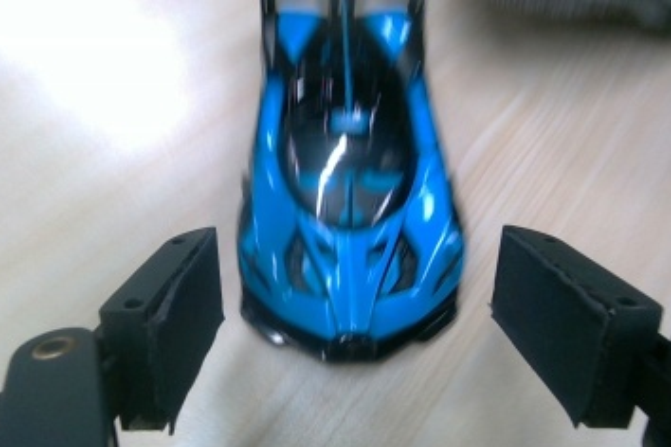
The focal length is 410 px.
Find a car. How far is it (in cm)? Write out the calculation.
Pixel: (349, 237)
Edges: (245, 180), (450, 180)
Size in pixels = 450 − 245 = 205 px
Real size ≈ 6.5 cm
Depth = focal length × real size ÷ size in pixels = 410 × 6.5 ÷ 205 = 13.0 cm
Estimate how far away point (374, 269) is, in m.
0.12
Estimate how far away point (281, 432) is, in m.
0.11
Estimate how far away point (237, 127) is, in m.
0.17
